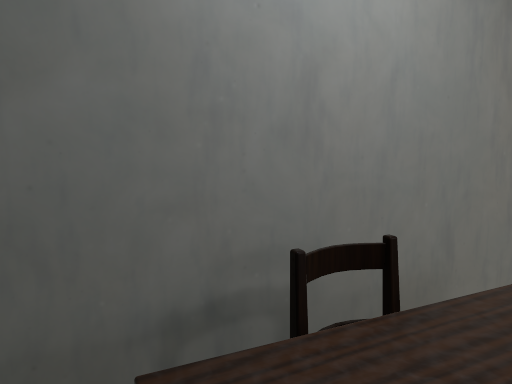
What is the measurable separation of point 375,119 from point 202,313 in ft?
3.300

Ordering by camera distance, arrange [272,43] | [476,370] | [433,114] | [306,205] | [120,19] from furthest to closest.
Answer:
1. [433,114]
2. [306,205]
3. [272,43]
4. [120,19]
5. [476,370]

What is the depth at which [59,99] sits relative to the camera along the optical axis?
3.864 feet

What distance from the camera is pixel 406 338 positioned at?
1.035 meters

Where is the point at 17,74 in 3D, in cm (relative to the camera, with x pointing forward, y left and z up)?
(112.7, 64.4, 31.7)

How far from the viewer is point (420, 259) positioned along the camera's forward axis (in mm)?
1889

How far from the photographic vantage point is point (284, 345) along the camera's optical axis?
1.003 meters

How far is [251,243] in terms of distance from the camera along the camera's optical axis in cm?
149.9

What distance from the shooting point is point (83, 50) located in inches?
46.87

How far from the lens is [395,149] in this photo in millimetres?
1749

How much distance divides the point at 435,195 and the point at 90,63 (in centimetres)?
150.8

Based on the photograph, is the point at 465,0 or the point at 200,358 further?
the point at 465,0

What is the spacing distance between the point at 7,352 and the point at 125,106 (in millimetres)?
786

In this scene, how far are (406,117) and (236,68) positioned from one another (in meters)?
0.791

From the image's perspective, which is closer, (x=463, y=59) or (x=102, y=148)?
(x=102, y=148)

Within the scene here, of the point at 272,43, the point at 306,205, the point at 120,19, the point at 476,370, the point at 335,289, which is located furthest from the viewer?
the point at 335,289

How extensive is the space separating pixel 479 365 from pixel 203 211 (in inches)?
34.86

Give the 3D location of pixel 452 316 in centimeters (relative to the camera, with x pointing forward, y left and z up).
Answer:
(116.1, -54.7, -34.7)

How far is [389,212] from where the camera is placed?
1.774 m

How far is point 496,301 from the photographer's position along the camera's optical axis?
126.6 centimetres

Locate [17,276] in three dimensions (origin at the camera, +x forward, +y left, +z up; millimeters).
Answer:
(1182, 676, -239)

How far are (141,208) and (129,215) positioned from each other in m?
0.042

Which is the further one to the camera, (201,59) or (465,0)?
(465,0)
